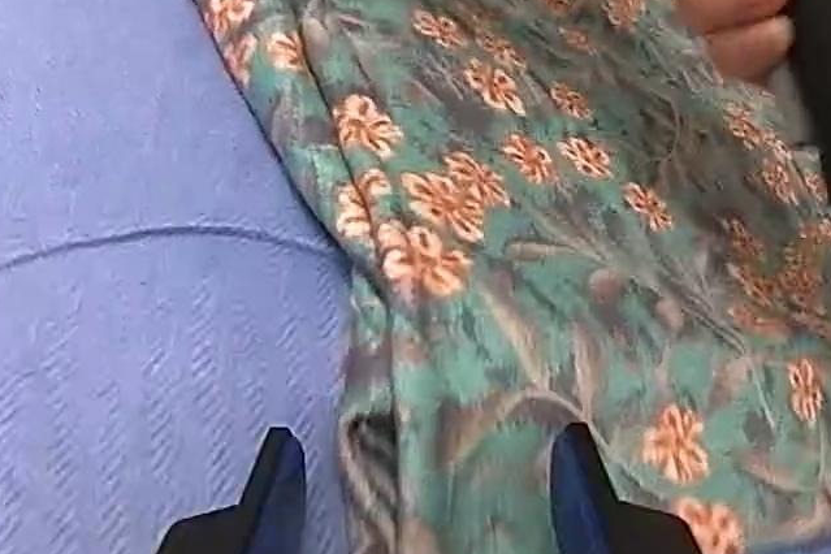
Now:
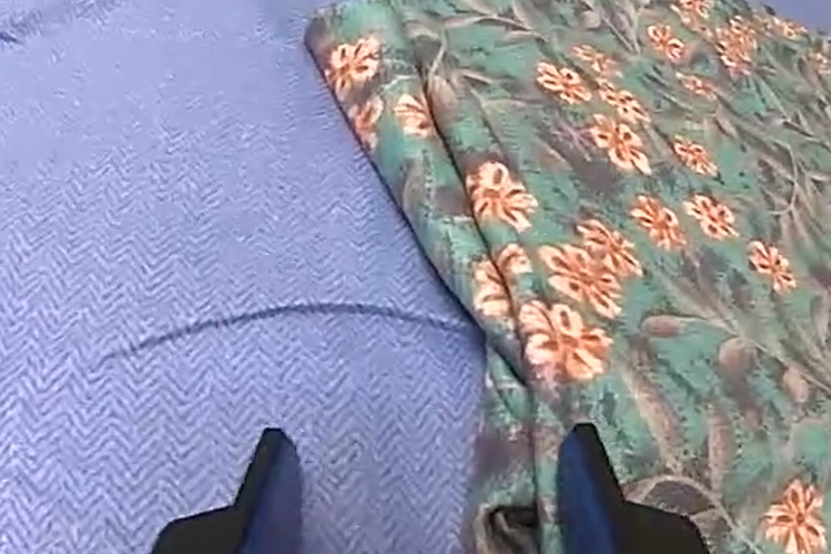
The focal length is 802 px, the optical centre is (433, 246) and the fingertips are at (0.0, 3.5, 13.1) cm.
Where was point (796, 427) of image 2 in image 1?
[669, 350]
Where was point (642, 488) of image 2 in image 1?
[507, 402]
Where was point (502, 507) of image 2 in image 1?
[364, 417]
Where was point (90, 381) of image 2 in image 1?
out of view
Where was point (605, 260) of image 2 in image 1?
[470, 189]
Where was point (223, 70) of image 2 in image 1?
[108, 13]
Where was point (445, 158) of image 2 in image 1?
[314, 91]
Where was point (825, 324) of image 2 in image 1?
[704, 262]
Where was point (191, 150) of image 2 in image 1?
[74, 86]
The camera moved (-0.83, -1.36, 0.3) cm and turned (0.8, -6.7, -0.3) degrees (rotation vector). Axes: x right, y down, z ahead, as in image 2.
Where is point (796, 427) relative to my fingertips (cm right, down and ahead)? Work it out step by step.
In image 1: (669, 350)
Lens distortion: too large to triangulate
Depth ≈ 15.6 cm
Right of the camera ≈ 7.8 cm
Down from the camera ≈ 3.9 cm
From the fingertips = (right, down, depth) - fingertips = (7.8, 3.9, 15.6) - (0.0, 3.5, 13.1) = (7.8, 0.4, 2.5) cm
Between the fingers? no
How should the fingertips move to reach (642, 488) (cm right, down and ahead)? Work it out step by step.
In image 1: (507, 402)
Lens distortion: too large to triangulate
Depth ≈ 13.3 cm
Right of the camera ≈ 3.7 cm
Down from the camera ≈ 4.3 cm
From the fingertips = (right, down, depth) - fingertips = (3.7, 4.3, 13.3) - (0.0, 3.5, 13.1) = (3.7, 0.8, 0.2) cm
Between the fingers? maybe
